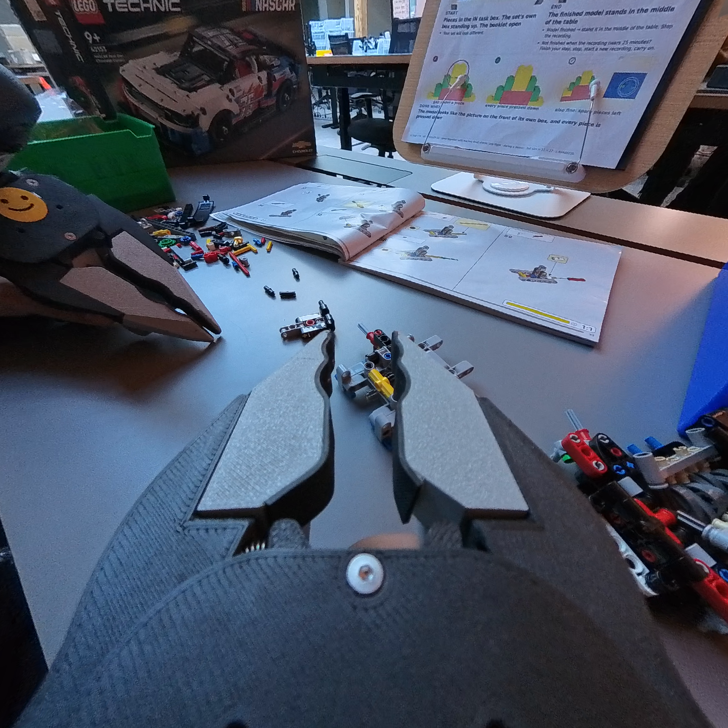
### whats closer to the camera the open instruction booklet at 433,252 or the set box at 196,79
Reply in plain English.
Comparing the open instruction booklet at 433,252 and the set box at 196,79, the smaller distance from the camera belongs to the open instruction booklet.

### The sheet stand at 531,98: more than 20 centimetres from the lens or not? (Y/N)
Y

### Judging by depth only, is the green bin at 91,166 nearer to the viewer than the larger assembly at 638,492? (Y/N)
N

